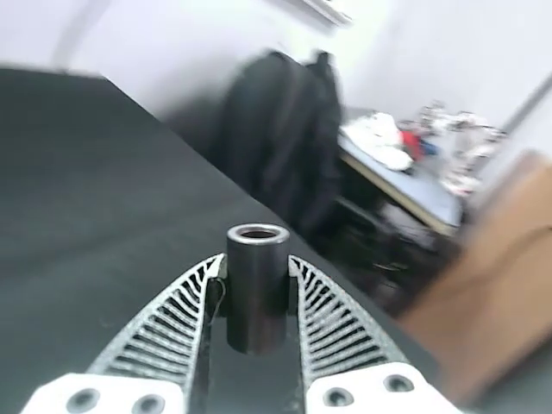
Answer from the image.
Prompt: What's the distance to the dark sleeve from the camera position?
Response: I'd estimate 12.3cm.

Prompt: how long is the dark sleeve actually, not in the image
Response: Around 4.3cm, longest side.

Prompt: For my lab report, what is the width of the dark sleeve?
Response: I'd estimate 2.0cm.

